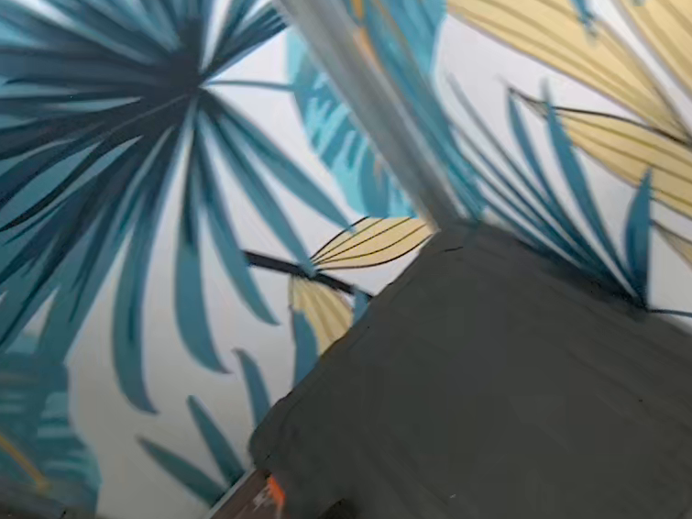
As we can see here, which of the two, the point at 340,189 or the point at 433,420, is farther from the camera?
the point at 340,189

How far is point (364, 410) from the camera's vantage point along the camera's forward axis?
1.592 ft

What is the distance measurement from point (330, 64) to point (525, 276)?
0.235m

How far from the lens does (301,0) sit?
526 mm

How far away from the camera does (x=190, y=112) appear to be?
0.550m

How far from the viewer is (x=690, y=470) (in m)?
0.301

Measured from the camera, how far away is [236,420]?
2.139 feet

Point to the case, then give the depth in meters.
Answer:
(540,513), 0.342 meters

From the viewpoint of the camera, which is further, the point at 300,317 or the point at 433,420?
the point at 300,317

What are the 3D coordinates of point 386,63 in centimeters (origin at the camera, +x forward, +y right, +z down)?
(52.7, 3.9, -14.4)

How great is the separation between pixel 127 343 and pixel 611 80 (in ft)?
1.508

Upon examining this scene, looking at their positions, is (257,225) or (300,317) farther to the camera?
(300,317)

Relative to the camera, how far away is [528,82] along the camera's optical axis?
34.3cm

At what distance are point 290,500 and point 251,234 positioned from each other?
0.230m

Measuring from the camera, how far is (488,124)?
1.414 ft

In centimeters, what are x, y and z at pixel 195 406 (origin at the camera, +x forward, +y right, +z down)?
(63.1, -13.7, 13.5)

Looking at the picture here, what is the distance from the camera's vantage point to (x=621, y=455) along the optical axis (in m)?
0.333

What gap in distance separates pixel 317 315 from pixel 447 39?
1.069ft
